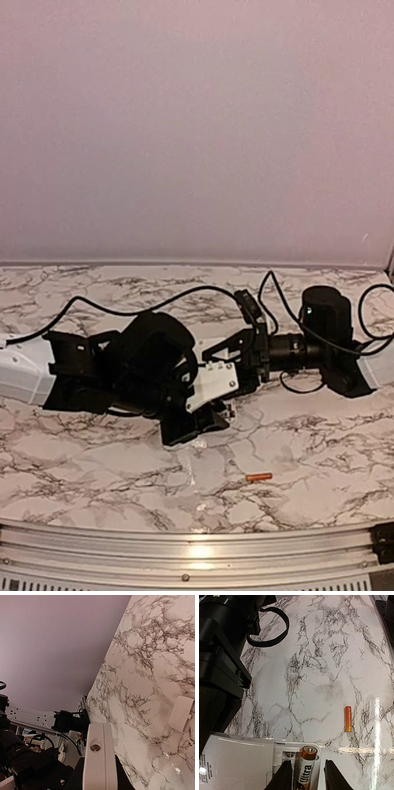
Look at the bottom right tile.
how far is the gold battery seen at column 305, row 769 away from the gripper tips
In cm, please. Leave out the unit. 1.4
